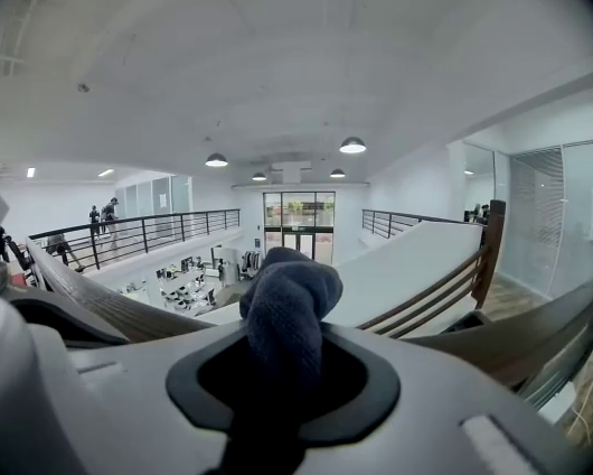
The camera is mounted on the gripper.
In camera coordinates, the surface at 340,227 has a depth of 7.69 m.
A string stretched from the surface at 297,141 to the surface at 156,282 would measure 5.50 m.
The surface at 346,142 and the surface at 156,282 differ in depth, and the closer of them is the surface at 346,142.
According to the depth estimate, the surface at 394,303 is 1.54 m from the camera.
